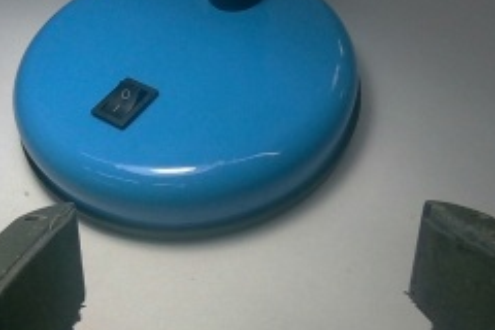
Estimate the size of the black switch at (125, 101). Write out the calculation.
Real size ~ 2.0 cm
Endpoints: (106, 121), (143, 84)
Apparent size = sqrt((143 - 106)**2 + (121 - 84)**2) = 52 px
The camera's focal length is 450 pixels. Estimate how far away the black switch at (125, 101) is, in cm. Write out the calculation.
Depth = focal length * real size / apparent size = 450 * 2.0 / 52 = 17.3 cm
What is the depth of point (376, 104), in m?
0.187
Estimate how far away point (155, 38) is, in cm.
17.9
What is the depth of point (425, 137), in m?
0.177
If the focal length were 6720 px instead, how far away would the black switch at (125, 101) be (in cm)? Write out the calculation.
Depth = focal length * real size / apparent size = 6720 * 2.0 / 52 = 258.5 cm
